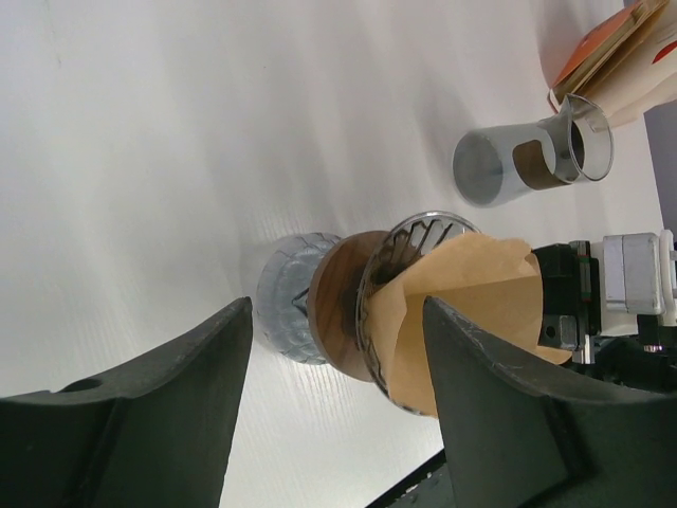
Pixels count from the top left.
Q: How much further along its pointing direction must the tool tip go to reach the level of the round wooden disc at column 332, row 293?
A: Around 0.047 meters forward.
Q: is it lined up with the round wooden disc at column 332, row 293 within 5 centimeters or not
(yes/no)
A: No
